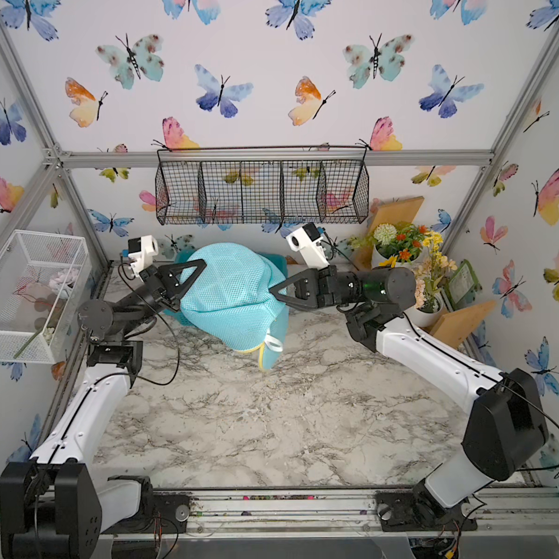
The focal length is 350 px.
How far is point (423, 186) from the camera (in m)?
1.041
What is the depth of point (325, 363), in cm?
99.2
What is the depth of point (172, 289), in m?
0.601
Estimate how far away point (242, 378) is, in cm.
95.8
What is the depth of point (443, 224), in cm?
114.5
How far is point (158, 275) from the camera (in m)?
0.601
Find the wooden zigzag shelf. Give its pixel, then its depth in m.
(403, 212), 0.999 m
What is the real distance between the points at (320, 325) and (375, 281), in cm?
53.1
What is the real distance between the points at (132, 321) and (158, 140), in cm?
57.6
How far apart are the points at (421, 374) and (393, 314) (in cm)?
10.1
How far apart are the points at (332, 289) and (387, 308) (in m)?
0.099
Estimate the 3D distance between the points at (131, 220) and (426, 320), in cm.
93.2
